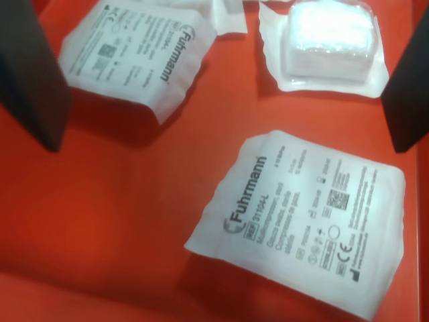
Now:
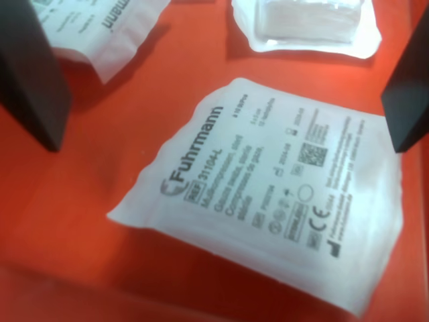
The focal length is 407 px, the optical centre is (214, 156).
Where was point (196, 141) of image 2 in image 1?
[247, 188]
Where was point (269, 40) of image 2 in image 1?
[293, 80]
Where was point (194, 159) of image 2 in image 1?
[247, 203]
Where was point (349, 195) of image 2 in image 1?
[366, 233]
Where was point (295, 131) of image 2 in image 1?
[324, 179]
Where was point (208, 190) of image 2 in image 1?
[261, 229]
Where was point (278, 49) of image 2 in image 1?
[302, 90]
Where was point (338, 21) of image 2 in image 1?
[353, 66]
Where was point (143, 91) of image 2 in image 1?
[192, 128]
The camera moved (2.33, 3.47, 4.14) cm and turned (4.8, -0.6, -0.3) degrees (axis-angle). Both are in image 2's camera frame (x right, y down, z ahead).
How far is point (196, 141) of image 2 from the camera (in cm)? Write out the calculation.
Match in image 1: (247, 188)
Lens distortion: small
Without the rotation = (247, 188) rotated by (-4.8, 0.6, 0.3) degrees = (251, 223)
Shift in y = 223 - 141 = 82 px
Pixels from centre = 223 - 156 = 67 px
Depth = (focal length · move down - pixels from centre · move ahead) / shift = (407 · 3.47 - 67 · 4.14) / 82 = (1412.29 - 277.38) / 82 = 1134.91 / 82 = 13.8 cm
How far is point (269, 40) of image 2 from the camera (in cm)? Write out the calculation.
Match in image 1: (293, 80)
Lens distortion: small
Without the rotation = (293, 80) rotated by (-4.8, 0.6, 0.3) degrees = (297, 115)
Shift in y = 115 - 40 = 75 px
Pixels from centre = 115 - 156 = -41 px
Depth = (focal length · move down - pixels from centre · move ahead) / shift = (407 · 3.47 - (-41) · 4.14) / 75 = (1412.29 - (-169.74)) / 75 = 1582.03 / 75 = 21.1 cm
